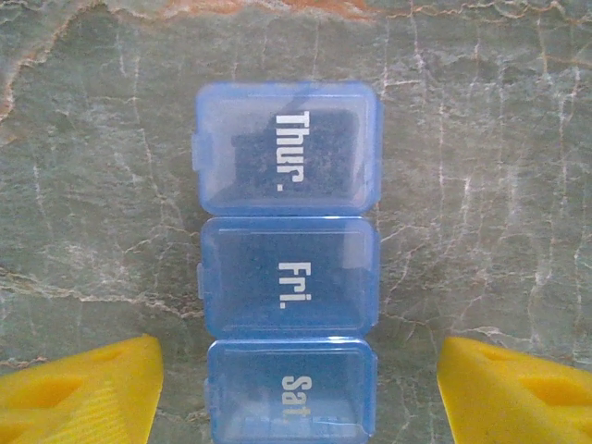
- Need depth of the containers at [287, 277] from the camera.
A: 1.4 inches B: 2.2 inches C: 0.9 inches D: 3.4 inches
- D
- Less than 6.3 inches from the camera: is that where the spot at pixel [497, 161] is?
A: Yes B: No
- A
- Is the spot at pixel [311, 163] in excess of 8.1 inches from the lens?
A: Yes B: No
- B
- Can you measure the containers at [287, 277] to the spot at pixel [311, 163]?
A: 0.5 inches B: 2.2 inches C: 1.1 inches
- C
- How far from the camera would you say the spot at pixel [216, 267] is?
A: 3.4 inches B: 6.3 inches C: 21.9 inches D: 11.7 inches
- A
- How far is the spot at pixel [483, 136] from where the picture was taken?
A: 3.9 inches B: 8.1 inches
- A
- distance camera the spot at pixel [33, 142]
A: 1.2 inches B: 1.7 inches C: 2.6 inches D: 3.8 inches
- D
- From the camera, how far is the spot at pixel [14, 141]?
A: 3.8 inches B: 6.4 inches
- A
